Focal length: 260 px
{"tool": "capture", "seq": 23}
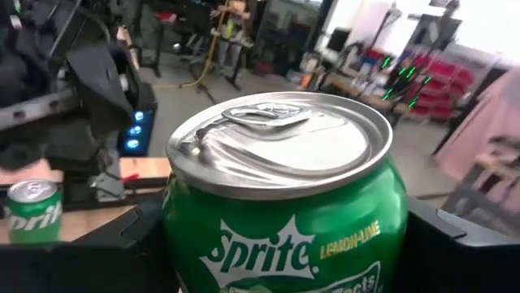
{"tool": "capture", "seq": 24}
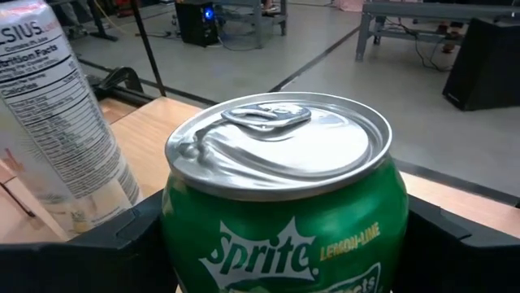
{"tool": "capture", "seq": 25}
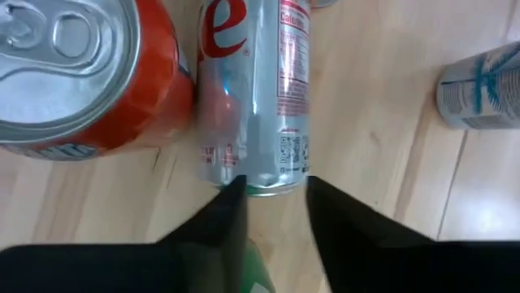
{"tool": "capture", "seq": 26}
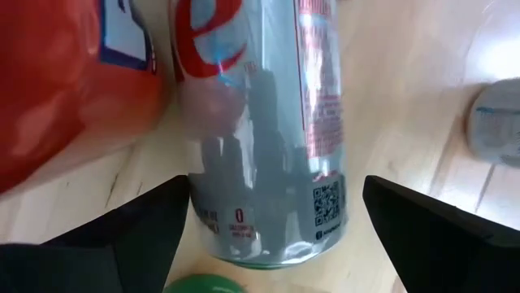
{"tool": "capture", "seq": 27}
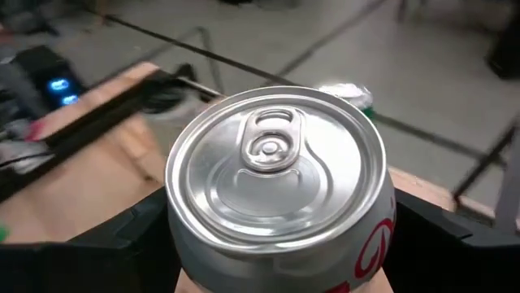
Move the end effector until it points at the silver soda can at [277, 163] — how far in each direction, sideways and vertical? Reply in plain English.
5 millimetres to the left and 25 millimetres up to line up with the silver soda can at [277, 163].
